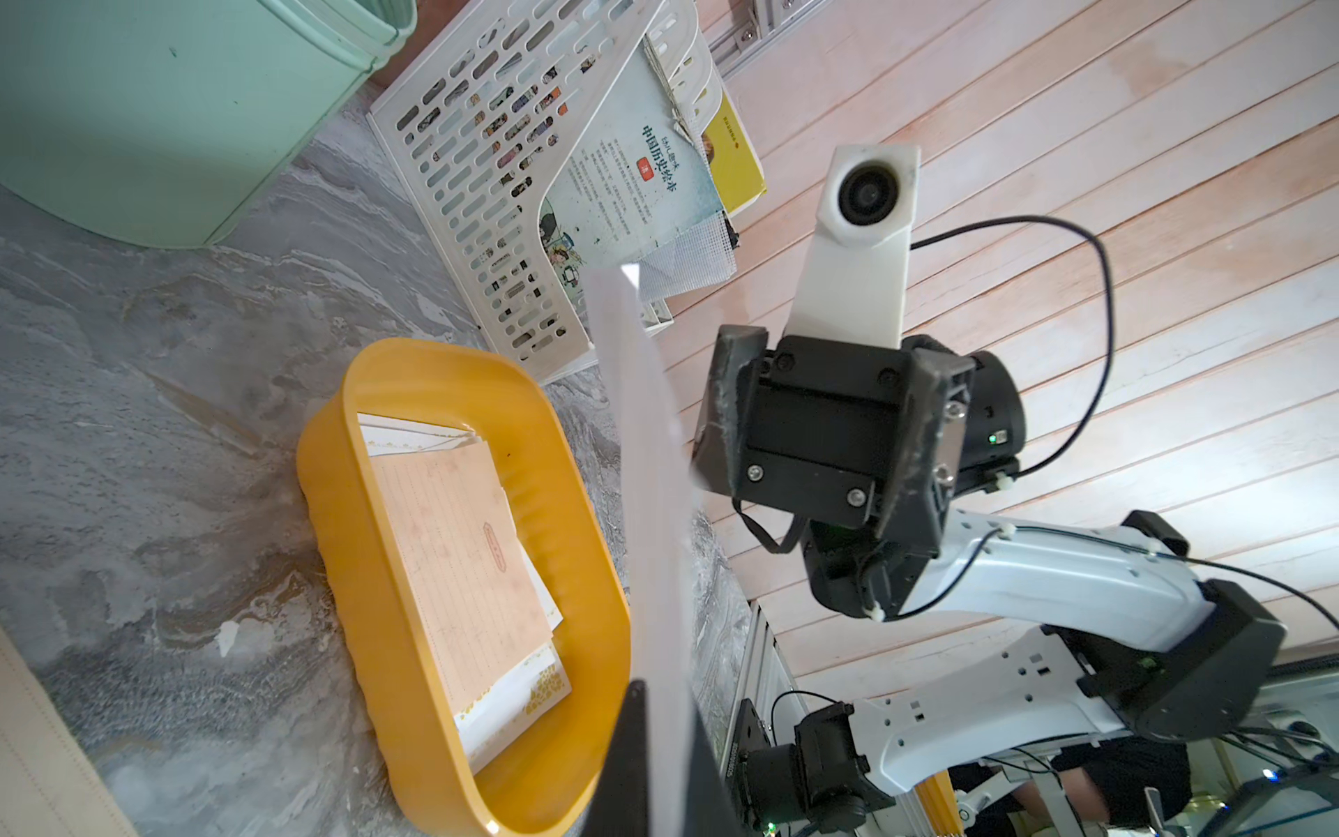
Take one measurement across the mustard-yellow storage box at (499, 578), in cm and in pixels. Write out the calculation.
Physical span ~ 16.2 cm
Edges: (343, 625), (606, 547)
Apparent span = sqrt((606 - 343)**2 + (625 - 547)**2) = 274 px
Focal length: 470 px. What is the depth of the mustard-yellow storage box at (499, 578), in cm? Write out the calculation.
Distance from the camera = focal length * physical span / apparent span = 470 * 16.2 / 274 = 27.8 cm
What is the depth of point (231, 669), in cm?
18.7
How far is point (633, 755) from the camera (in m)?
0.072
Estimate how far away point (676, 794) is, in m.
0.064
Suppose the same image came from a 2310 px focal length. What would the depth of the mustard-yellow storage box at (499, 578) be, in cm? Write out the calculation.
Distance from the camera = focal length * physical span / apparent span = 2310 * 16.2 / 274 = 136.6 cm
